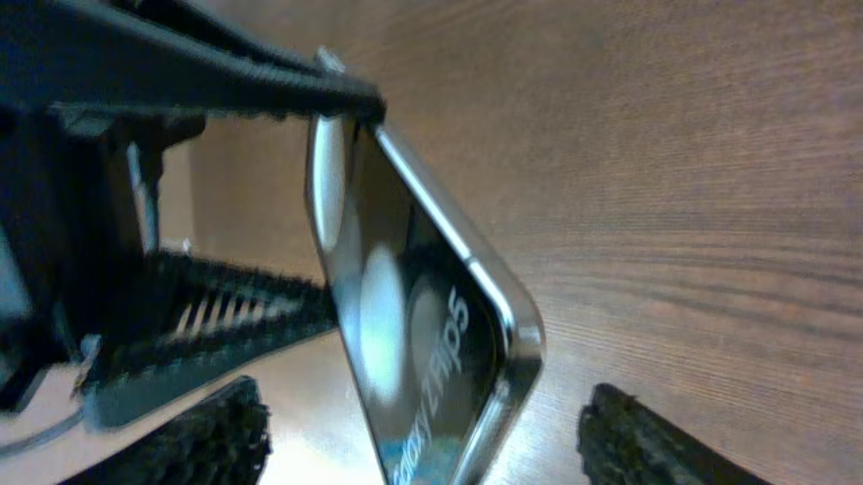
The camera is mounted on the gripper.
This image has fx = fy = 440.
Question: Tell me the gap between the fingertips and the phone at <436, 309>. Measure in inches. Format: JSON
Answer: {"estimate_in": 1.2}

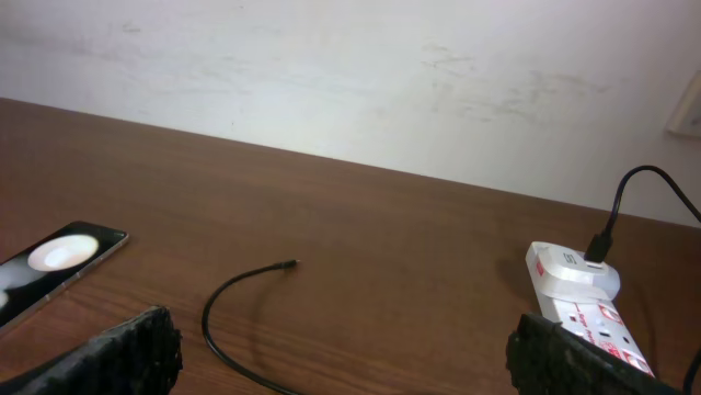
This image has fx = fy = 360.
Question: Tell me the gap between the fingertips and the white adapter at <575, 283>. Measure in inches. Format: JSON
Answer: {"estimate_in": 12.4}

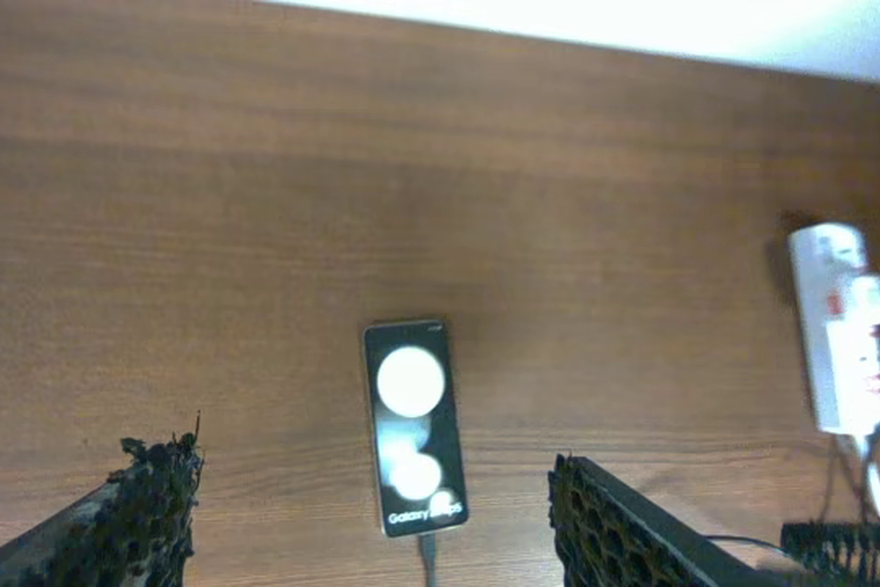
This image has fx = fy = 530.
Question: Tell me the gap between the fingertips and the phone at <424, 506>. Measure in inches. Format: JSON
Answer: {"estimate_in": 13.8}

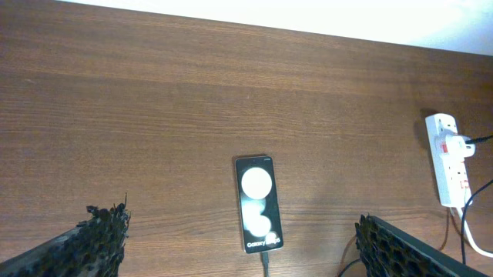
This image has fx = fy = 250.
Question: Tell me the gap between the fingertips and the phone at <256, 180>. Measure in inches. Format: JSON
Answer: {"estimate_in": 14.4}

